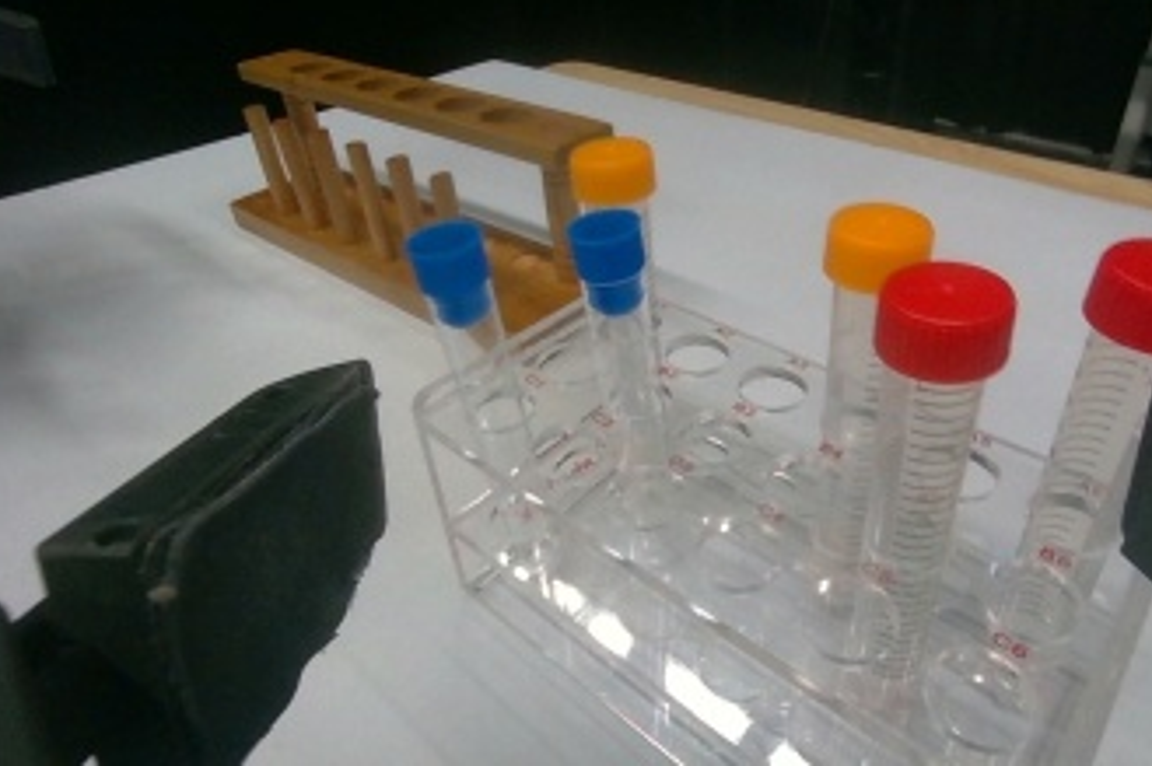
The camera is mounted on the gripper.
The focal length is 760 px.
What is the distance between the orange cap at (x=880, y=239) and the blue cap at (x=446, y=246), measured point to point?
A) 14.4 centimeters
B) 8.9 centimeters
B
Estimate the physical length of the blue cap at (x=446, y=246) from the picture.
2.2 centimeters
How wide is the blue cap at (x=446, y=246), so I know how far to open the claw?
1.4 centimeters
